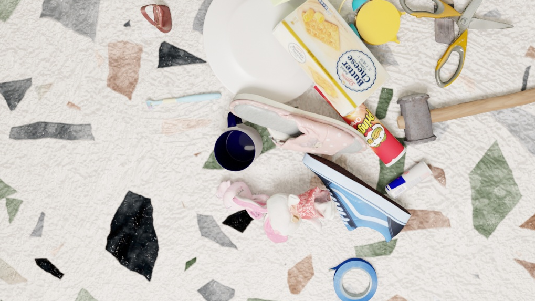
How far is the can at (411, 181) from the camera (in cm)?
95.4
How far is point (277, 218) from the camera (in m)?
0.878
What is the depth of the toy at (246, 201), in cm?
97.1
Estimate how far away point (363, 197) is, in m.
0.900
